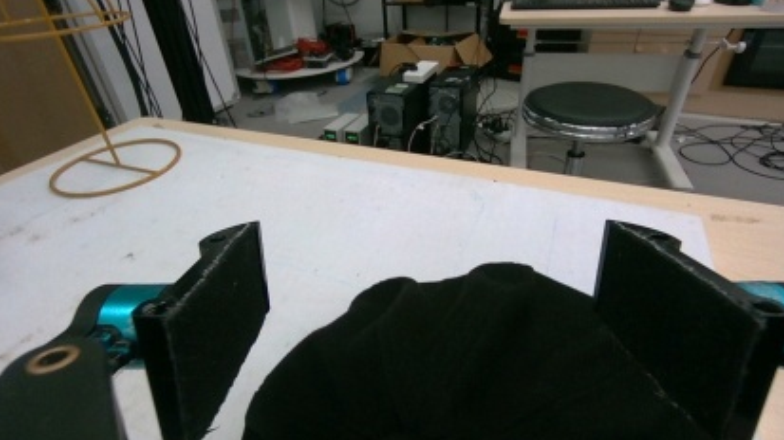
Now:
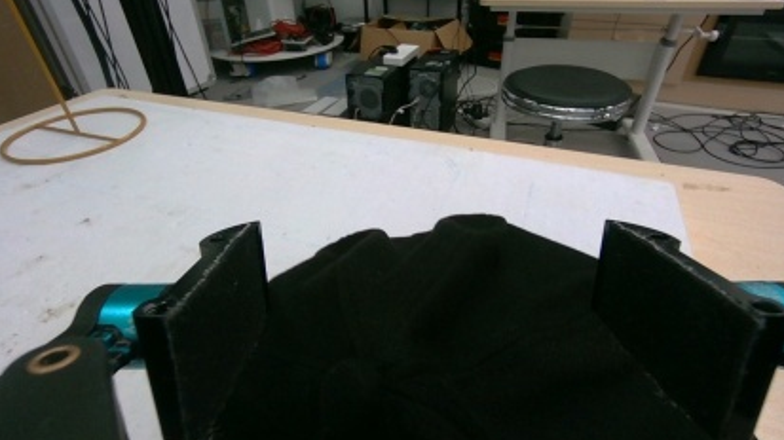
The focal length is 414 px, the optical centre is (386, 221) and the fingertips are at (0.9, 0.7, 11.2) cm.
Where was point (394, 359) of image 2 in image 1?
[437, 435]
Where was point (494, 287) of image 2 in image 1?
[525, 345]
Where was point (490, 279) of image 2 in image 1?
[521, 337]
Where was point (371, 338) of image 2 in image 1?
[414, 410]
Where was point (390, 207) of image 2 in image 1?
[417, 243]
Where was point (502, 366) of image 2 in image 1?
[535, 431]
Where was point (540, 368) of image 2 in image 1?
[571, 434]
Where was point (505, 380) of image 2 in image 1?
out of view
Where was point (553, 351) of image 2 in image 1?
[584, 416]
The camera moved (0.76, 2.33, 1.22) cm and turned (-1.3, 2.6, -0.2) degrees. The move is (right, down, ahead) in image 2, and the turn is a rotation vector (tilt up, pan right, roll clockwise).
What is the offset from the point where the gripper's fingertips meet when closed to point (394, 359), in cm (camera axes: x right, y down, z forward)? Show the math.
In image 1: (437, 435)
Lens distortion: small
Corrected for the turn = (437, 435) rotated by (1.3, -2.6, 0.2) degrees = (417, 422)
Parallax in y = 422 - 359 = 63 px
Pixels from centre = 422 - 221 = 201 px
Depth = (focal length × move down - pixels from centre × move ahead) / parallax = (414 × 2.33 - 201 × 1.22) / 63 = (964.62 - 245.22) / 63 = 719.4 / 63 = 11.4 cm
Right of the camera = (x - centre x) × depth / focal length = (394 - 386) × 11.4 / 414 = 0.2 cm
Down from the camera = (y - centre y) × depth / focal length = (359 - 221) × 11.4 / 414 = 3.8 cm
Offset = (right, down, depth) - fingertips = (0.2, 3.8, 11.4) - (0.9, 0.7, 11.2) = (-0.7, 3.1, 0.2) cm
Between the fingers? no
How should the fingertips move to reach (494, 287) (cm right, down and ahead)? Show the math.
In image 1: (525, 345)
Lens distortion: small
Corrected for the turn = (525, 345) rotated by (1.3, -2.6, 0.2) degrees = (503, 334)
Parallax in y = 334 - 287 = 47 px
Pixels from centre = 334 - 221 = 113 px
Depth = (focal length × move down - pixels from centre × move ahead) / parallax = (414 × 2.33 - 113 × 1.22) / 47 = (964.62 - 137.86) / 47 = 826.76 / 47 = 17.6 cm
Right of the camera = (x - centre x) × depth / focal length = (494 - 386) × 17.6 / 414 = 4.6 cm
Down from the camera = (y - centre y) × depth / focal length = (287 - 221) × 17.6 / 414 = 2.8 cm
Offset = (right, down, depth) - fingertips = (4.6, 2.8, 17.6) - (0.9, 0.7, 11.2) = (3.7, 2.1, 6.4) cm
Between the fingers? no
